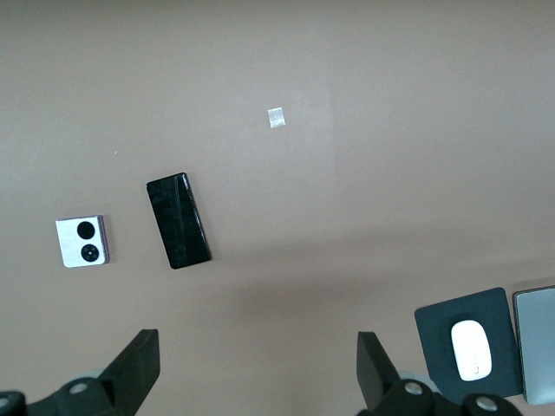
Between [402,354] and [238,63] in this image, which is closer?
[238,63]

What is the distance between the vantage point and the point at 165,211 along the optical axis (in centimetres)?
57.2

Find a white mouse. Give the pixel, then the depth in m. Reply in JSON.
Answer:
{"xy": [471, 349], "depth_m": 0.574}

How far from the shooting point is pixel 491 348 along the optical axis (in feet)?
1.942

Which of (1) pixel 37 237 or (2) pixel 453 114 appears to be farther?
(1) pixel 37 237

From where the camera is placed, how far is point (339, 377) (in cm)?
60.6

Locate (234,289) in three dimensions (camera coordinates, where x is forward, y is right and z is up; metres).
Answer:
(0.592, -0.080, -0.138)

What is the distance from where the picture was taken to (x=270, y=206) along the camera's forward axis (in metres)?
0.574

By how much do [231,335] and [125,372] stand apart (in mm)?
513

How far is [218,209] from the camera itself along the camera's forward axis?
0.576m

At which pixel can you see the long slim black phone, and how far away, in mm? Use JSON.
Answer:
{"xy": [179, 219], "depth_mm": 572}

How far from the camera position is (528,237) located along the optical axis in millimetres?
570

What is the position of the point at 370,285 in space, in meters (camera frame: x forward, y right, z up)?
(0.586, 0.158, -0.129)

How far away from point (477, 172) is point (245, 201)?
39.2 centimetres

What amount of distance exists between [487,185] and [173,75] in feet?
1.821

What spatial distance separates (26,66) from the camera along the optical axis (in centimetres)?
55.3

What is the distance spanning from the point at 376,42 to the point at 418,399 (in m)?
0.560

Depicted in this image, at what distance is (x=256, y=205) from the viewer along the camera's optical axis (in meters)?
0.574

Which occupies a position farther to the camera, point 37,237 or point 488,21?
point 37,237
